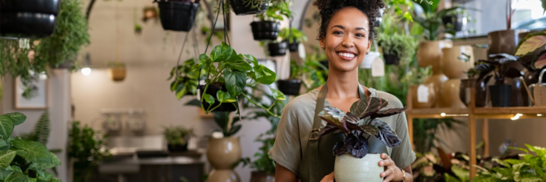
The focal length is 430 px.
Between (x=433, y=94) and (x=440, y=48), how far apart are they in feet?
1.07

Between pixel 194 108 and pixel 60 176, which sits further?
pixel 194 108

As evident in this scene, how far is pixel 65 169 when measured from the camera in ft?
14.5

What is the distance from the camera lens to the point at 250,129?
425cm

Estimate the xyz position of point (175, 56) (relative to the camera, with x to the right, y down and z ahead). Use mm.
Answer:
(-1607, -572, 7105)

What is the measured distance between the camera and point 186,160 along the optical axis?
5.83 meters

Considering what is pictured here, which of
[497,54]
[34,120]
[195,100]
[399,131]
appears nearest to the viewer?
[399,131]

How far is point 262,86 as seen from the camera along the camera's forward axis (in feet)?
12.4

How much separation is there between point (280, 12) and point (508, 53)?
1.16 metres

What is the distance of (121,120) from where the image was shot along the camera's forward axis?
707 centimetres

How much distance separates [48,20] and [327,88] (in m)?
0.83

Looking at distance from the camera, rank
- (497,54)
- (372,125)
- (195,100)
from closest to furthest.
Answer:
(372,125)
(497,54)
(195,100)

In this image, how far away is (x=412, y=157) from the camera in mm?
1229

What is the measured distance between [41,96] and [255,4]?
346cm

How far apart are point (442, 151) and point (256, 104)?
61.7 inches

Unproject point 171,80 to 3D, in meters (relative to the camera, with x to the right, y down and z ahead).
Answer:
(-1.51, -0.15, 6.45)

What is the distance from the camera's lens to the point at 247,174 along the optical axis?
14.1 feet

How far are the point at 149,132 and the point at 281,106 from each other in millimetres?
4308

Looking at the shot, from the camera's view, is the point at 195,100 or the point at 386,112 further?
the point at 195,100

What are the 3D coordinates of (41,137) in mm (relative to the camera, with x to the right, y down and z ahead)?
(-2223, 445, 4129)

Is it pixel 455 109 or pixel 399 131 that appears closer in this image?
pixel 399 131

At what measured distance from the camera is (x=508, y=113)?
6.34 feet

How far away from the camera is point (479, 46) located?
2.32 metres
